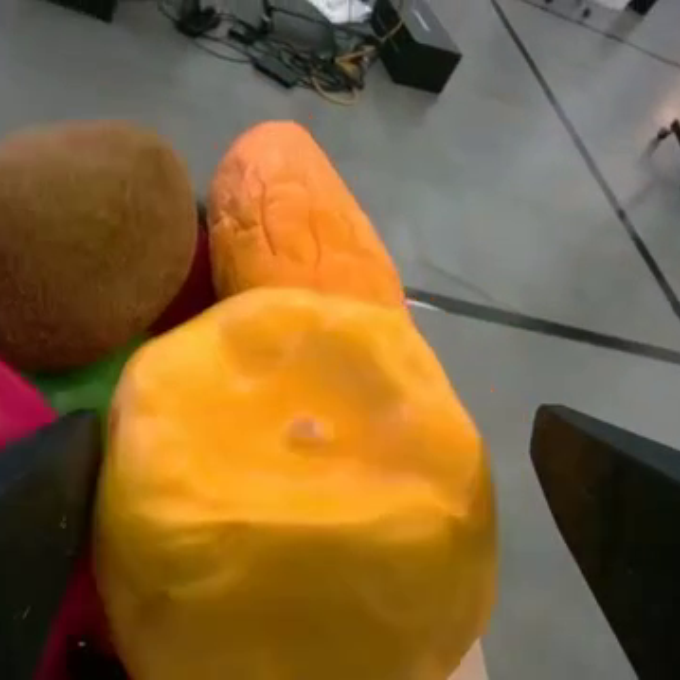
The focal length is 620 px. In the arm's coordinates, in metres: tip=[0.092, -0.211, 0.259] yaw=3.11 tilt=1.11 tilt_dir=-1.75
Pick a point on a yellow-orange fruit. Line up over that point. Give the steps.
Yellow-orange fruit: at (296, 480)
Where the gripper would land: (335, 438)
Gap right in the picture ≈ -0.008 m
Gap up in the picture ≈ -0.010 m
Picture right, in the arm's axes = (cos(yaw), sin(yaw)) = (cos(3.11), sin(3.11)) = (-1.000, 0.032)
Picture up, in the arm's axes = (-sin(yaw), cos(yaw)) = (-0.032, -1.000)
Move = gap right × picture right + gap up × picture up = -0.008 × (-1.000, 0.032) + (-0.010) × (-0.032, -1.000) = (0.008, 0.010) m
New position = tip + move = (0.092, -0.211) + (0.008, 0.010) = (0.100, -0.201) m
Distance to move = √(0.008² + 0.010²) = 0.013 m
Lined up to begin with (within 0.02 m)? 0.013 < 0.02, so yes
